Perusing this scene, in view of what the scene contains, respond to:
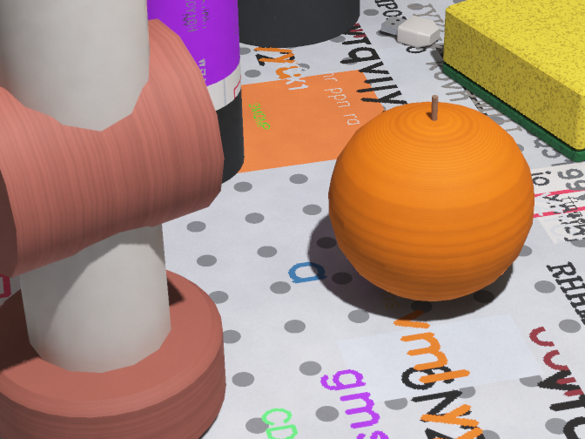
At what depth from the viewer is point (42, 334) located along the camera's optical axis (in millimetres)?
488

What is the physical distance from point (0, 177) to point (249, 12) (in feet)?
1.162

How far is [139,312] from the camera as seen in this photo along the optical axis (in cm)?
48.4

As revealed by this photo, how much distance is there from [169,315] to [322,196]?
157 millimetres

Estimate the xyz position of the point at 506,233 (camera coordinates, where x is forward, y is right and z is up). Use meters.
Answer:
(0.540, 0.082, -0.006)

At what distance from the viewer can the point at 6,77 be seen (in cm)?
42.9

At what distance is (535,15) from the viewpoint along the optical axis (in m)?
0.705

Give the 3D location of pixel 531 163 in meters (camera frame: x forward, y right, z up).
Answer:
(0.663, 0.113, 0.027)

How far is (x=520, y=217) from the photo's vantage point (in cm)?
54.5

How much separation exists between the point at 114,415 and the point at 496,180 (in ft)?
0.562

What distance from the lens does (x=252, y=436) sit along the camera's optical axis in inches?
20.17

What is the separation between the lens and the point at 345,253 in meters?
0.563

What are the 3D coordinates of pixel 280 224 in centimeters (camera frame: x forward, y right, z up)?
(62.5, -0.5, -0.2)

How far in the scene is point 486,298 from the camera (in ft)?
1.896

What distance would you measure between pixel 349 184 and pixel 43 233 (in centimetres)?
15.1

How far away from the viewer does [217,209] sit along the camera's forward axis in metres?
0.636

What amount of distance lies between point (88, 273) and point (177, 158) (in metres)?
0.051
